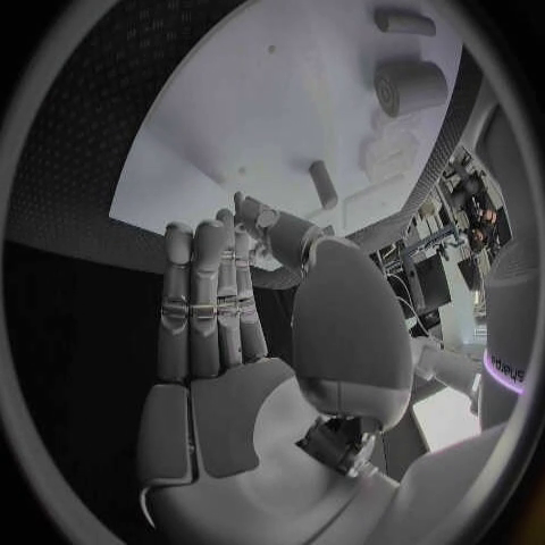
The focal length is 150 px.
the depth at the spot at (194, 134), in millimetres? The camera is 85 millimetres from the spot at (194, 134).
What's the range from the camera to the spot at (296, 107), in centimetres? Somewhere near 8.7 centimetres.
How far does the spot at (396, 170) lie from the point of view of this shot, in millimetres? The depth is 159 millimetres.
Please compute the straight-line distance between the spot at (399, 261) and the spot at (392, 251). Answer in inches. Roughly 20.2 inches in a straight line.
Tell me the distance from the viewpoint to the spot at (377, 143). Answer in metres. 0.122 metres, roughly.
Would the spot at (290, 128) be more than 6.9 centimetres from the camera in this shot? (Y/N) Y.
